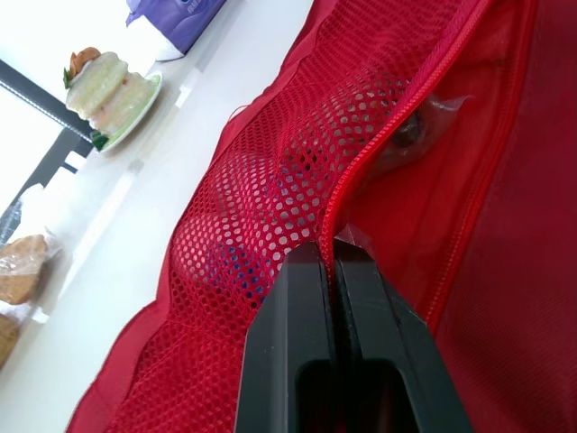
Say the depth of the zip at (350, 170).
Answer: 103 mm
What's the z-distance of point (461, 328) from the camera?
Answer: 103 mm
What's the camera's distance to point (153, 137)?
Answer: 351 mm
How do point (415, 278) and point (318, 40) compare, which is closer to the camera?
Answer: point (415, 278)
depth of point (314, 319)
Answer: 63 mm
What's the as-the-crow-flies distance from the zip at (350, 170) to point (318, 40)?
Answer: 106 mm
Figure out whether point (104, 73) or point (542, 93) is nearer the camera.
Answer: point (542, 93)
